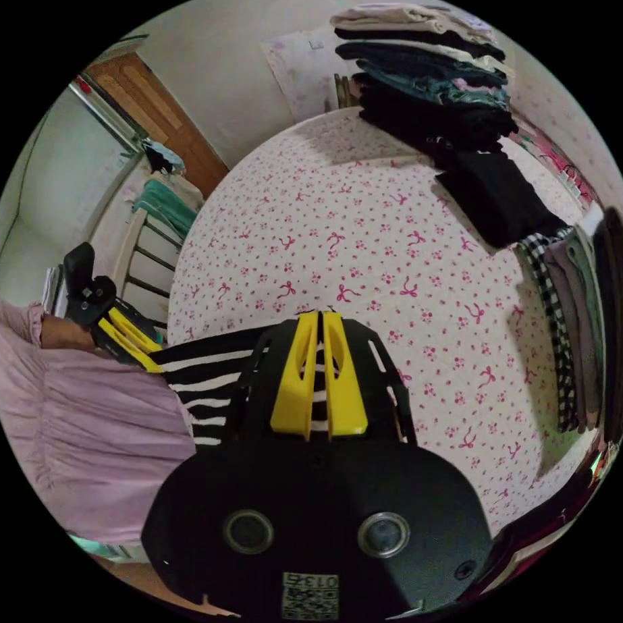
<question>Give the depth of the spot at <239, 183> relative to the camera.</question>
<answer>About 38.8 cm from the camera.</answer>
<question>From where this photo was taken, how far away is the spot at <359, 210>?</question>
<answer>About 27.0 cm from the camera.</answer>
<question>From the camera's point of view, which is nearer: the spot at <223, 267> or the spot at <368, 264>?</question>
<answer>Pretty sure it's the spot at <368, 264>.</answer>
